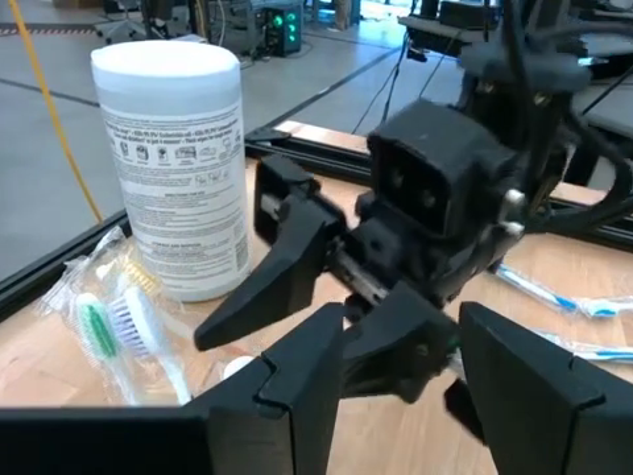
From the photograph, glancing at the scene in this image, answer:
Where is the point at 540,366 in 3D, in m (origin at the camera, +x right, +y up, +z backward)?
(0.037, -0.021, -0.066)

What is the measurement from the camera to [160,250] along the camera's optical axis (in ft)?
1.259

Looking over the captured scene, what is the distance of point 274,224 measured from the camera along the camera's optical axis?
257mm

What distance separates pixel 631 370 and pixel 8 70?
4.641 meters

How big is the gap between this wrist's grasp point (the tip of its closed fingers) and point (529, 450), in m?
0.046

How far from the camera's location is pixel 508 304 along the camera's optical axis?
1.408ft

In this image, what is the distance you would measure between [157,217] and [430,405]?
268 mm

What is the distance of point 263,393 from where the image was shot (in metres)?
0.063

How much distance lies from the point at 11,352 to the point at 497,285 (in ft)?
1.490

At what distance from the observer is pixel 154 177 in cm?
34.2

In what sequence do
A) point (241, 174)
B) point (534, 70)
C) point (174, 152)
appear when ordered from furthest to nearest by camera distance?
point (241, 174), point (174, 152), point (534, 70)

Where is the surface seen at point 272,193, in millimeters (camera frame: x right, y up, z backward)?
(-24, 24, -240)

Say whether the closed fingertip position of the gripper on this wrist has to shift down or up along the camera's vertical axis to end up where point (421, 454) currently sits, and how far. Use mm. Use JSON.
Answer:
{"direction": "down", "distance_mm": 135}

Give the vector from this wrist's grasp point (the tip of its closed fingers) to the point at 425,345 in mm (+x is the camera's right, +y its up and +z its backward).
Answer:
(23, -23, -61)

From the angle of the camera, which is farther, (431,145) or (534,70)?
(534,70)

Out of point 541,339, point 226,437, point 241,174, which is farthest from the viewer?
point 241,174

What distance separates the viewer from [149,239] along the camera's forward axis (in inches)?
15.00

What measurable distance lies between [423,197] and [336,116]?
3234 mm

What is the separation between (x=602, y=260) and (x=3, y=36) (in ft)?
19.053

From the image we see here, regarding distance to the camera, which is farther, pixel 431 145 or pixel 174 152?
pixel 174 152

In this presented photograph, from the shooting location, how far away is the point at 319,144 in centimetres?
70.6

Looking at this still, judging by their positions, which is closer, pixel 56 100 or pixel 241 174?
pixel 241 174

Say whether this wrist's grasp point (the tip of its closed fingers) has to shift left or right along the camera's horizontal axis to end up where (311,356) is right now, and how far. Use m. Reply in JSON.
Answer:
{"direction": "left", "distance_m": 0.022}

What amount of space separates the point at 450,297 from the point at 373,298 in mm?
43

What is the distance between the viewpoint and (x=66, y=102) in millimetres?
3281

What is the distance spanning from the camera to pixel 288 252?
0.200 meters

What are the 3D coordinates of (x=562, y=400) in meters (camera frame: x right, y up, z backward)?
(0.035, -0.023, -0.057)
